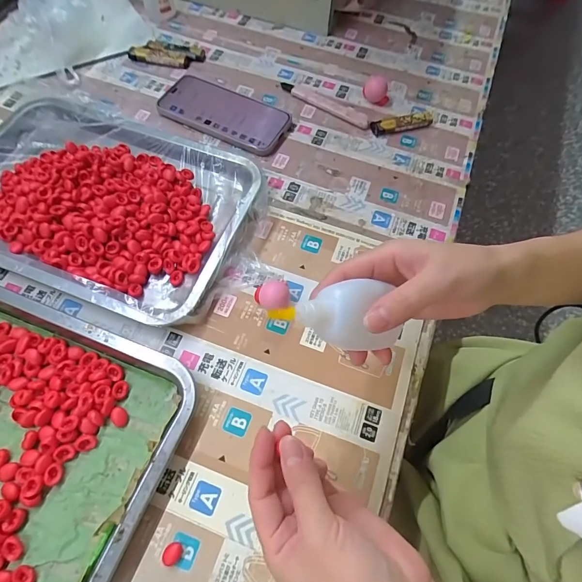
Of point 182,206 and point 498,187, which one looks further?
point 498,187

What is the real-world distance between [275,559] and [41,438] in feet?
0.701

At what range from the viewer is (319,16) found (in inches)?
22.62

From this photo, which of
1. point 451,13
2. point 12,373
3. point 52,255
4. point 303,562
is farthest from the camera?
point 451,13

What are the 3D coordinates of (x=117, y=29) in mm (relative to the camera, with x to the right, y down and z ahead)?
(-268, -405, 577)

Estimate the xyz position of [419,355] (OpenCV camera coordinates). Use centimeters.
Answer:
(11.8, 5.9, 34.4)

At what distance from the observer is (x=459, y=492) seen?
314 mm

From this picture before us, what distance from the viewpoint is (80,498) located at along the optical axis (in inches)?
11.17

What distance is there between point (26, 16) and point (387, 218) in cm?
54.2

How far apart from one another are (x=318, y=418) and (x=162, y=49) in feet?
1.761

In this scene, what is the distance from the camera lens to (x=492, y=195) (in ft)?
4.659

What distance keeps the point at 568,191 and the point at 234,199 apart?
155.8 centimetres

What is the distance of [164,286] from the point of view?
366mm

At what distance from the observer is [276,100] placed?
49.9cm

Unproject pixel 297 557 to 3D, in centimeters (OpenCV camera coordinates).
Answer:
(0.3, 14.2, 19.8)

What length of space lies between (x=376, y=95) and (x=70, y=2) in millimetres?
417

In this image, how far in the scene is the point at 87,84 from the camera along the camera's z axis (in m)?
0.508

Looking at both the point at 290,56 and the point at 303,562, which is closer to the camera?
the point at 303,562

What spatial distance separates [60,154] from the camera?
41.8 centimetres

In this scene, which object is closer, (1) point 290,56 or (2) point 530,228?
(1) point 290,56

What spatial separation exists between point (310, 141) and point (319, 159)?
0.109ft

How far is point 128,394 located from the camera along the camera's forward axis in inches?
12.60

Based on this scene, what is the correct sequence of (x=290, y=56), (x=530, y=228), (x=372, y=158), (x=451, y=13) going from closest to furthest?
1. (x=372, y=158)
2. (x=290, y=56)
3. (x=451, y=13)
4. (x=530, y=228)
